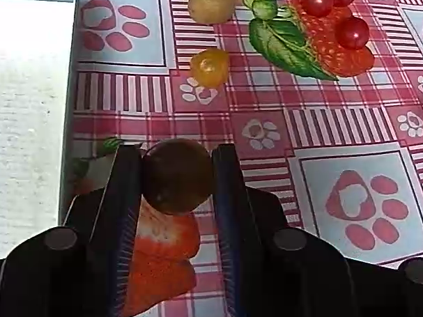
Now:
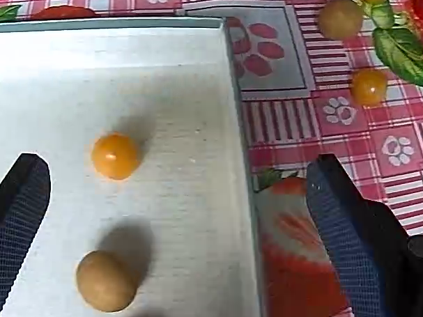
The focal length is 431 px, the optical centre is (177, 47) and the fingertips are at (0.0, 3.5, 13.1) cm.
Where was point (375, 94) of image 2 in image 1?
[214, 72]
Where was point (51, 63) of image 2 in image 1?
out of view
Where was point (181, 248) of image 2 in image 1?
[2, 209]
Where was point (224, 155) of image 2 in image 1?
[63, 122]
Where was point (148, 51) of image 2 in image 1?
[9, 20]
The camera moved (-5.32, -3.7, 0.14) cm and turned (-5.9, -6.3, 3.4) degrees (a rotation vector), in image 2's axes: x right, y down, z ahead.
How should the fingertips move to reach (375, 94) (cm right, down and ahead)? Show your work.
Same point in image 1: (214, 72)
Lens distortion: too large to triangulate
Depth ≈ 21.7 cm
Right of the camera ≈ 10.8 cm
Down from the camera ≈ 2.6 cm
From the fingertips = (right, down, depth) - fingertips = (10.8, 2.6, 21.7) - (0.0, 3.5, 13.1) = (10.8, -0.9, 8.6) cm
Would closing now pinch that exact spot? no
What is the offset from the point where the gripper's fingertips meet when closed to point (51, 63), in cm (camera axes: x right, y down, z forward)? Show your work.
Same point in image 1: out of view, so can't triangulate
Depth ≈ 23.0 cm
Right of the camera ≈ -6.9 cm
Down from the camera ≈ 0.9 cm
From the fingertips = (right, down, depth) - fingertips = (-6.9, 0.9, 23.0) - (0.0, 3.5, 13.1) = (-6.9, -2.6, 9.9) cm
Would closing now pinch that exact spot? no
